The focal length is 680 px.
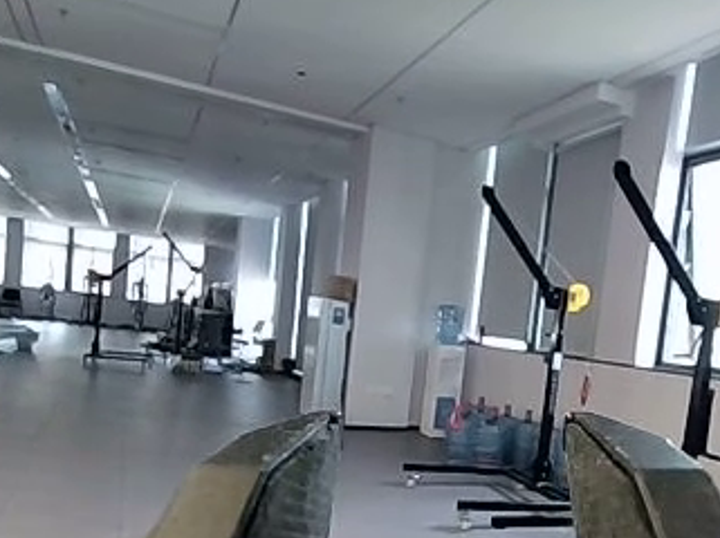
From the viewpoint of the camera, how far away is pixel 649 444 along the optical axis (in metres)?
0.07

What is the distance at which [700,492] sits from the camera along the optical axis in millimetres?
65

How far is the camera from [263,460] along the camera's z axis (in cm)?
7.6

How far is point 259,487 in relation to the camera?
0.07 m
